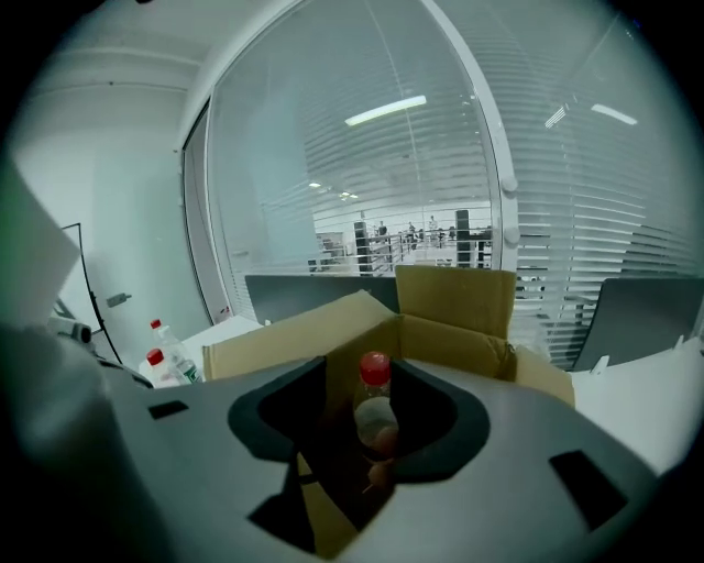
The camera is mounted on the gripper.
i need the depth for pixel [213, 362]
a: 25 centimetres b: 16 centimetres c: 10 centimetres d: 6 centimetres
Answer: b
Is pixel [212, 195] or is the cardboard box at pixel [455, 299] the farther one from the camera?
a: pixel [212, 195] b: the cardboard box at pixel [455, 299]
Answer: a
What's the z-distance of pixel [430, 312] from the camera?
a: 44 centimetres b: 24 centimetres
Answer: b
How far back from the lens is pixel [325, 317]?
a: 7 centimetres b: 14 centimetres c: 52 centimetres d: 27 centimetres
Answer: d
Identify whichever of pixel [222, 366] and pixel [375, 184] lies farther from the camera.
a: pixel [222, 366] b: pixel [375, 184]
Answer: b
